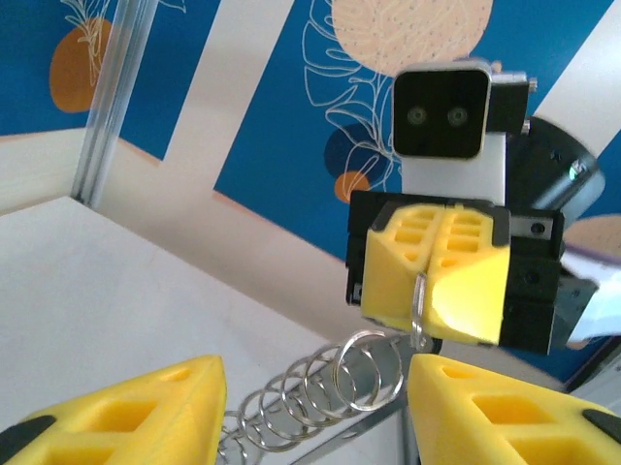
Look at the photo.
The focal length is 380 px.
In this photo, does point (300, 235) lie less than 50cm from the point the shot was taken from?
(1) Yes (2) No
2

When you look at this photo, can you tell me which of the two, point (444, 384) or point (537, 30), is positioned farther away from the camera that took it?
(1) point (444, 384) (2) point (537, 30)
2

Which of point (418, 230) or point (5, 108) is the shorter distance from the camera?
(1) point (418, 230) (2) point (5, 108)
1

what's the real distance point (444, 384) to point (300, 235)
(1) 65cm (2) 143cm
1

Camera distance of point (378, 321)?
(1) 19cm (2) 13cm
2

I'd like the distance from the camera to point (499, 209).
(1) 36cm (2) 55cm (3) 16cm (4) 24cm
3

